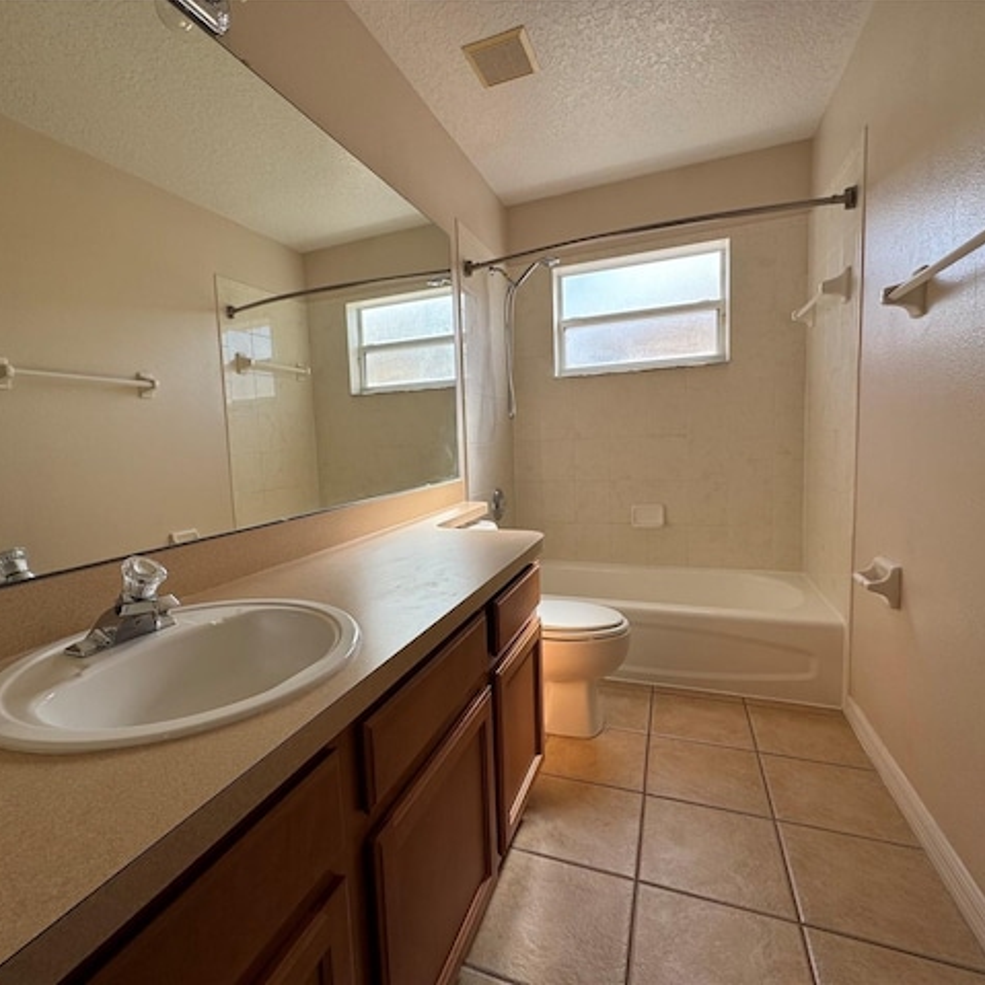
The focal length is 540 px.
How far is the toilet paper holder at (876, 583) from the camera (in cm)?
154.6
